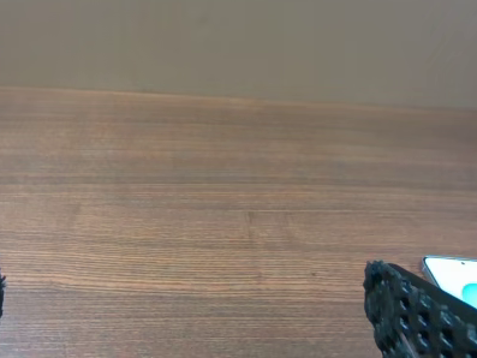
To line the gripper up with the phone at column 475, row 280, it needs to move 23.3 cm to the right.
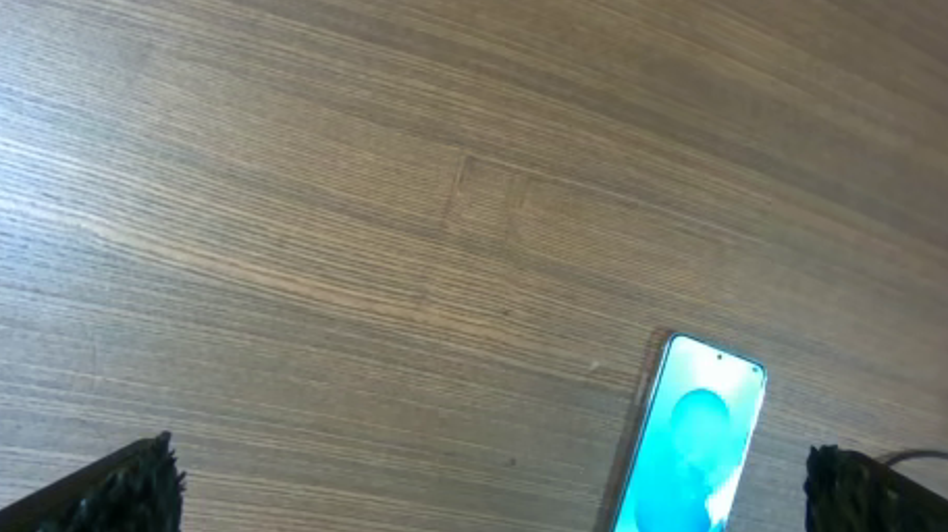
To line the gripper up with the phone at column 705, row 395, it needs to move 11.7 cm to the right.
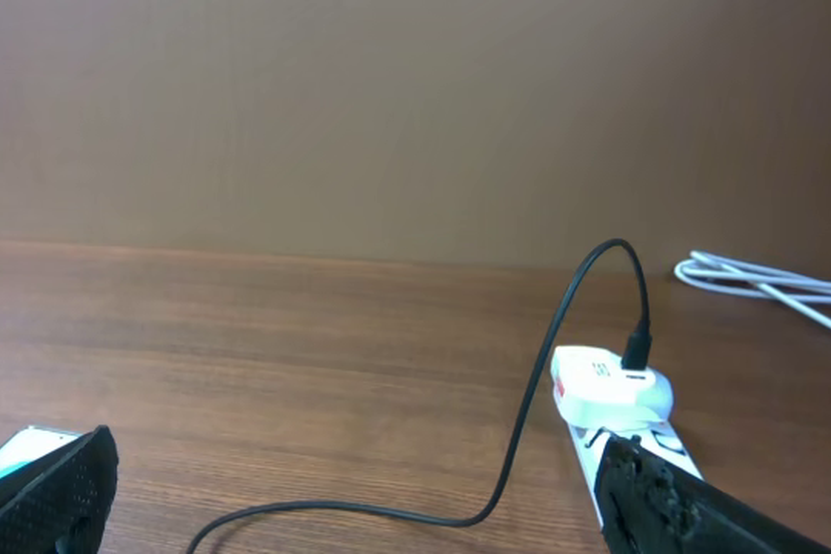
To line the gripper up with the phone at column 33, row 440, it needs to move 22.4 cm to the left.
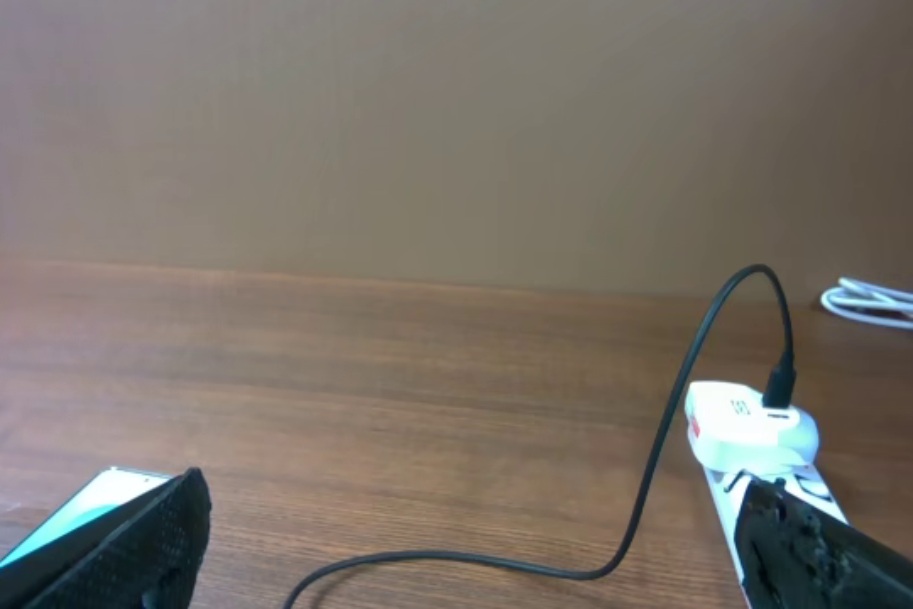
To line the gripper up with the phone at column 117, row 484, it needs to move 22.3 cm to the left.
